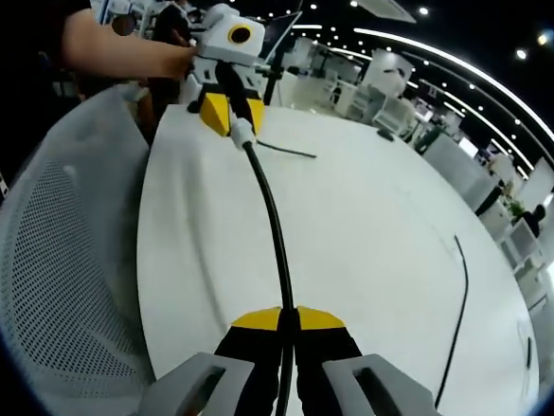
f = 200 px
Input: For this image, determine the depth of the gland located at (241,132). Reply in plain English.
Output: 6.2 inches, roughly.
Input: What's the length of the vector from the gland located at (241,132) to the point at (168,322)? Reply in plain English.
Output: Around 7.5 inches.
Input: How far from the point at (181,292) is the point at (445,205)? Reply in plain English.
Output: Roughly 31.5 inches in a straight line.
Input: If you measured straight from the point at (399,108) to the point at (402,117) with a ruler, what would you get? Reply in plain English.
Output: Roughly 7.1 inches.
